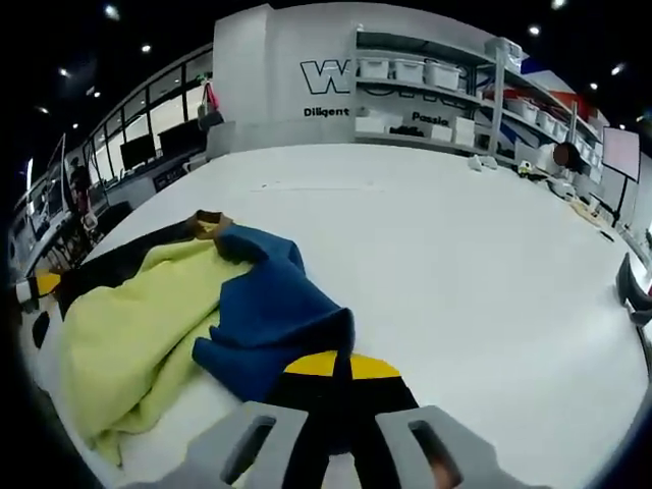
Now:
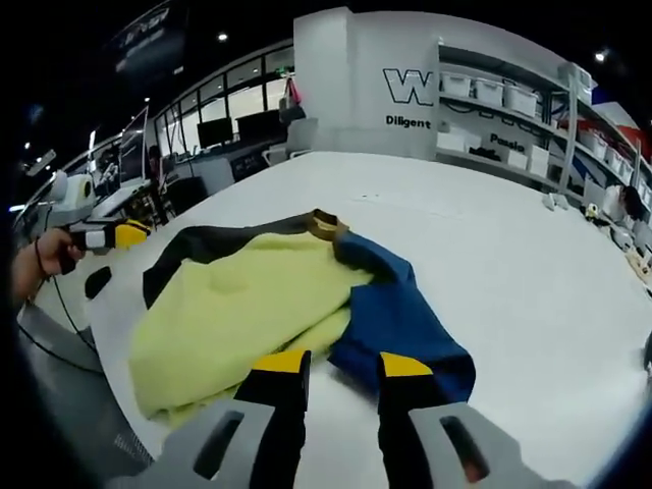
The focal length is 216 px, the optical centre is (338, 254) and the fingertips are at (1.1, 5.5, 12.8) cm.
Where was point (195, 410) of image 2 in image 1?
[115, 436]
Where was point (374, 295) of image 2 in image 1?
[245, 286]
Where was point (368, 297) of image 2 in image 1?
[238, 290]
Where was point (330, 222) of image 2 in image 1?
[213, 221]
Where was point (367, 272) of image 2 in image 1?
[248, 263]
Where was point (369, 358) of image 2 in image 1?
[238, 351]
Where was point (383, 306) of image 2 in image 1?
[255, 294]
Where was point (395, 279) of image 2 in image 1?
[269, 263]
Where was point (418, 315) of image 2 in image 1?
[293, 293]
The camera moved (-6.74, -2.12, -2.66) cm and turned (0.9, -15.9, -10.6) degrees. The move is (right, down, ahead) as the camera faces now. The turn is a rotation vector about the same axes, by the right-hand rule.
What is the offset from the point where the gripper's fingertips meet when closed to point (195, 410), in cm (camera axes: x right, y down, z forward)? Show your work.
Same point in image 1: (115, 436)
Lens distortion: too large to triangulate
Estimated depth ≈ 12.3 cm
Right of the camera ≈ -12.9 cm
Down from the camera ≈ 14.0 cm
From the fingertips = (right, down, depth) - fingertips = (-12.9, 14.0, 12.3) - (1.1, 5.5, 12.8) = (-14.0, 8.5, -0.5) cm
Would the fingertips close on that exact spot? no
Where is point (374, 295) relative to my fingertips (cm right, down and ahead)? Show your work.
Same point in image 1: (245, 286)
Lens distortion: too large to triangulate
Estimated depth ≈ 20.5 cm
Right of the camera = (x - centre x) × depth / focal length = (374 - 338) × 20.5 / 216 = 3.4 cm
Down from the camera = (y - centre y) × depth / focal length = (295 - 254) × 20.5 / 216 = 3.9 cm
From the fingertips = (right, down, depth) - fingertips = (3.4, 3.9, 20.5) - (1.1, 5.5, 12.8) = (2.3, -1.6, 7.7) cm
Would the fingertips close on that exact spot? no
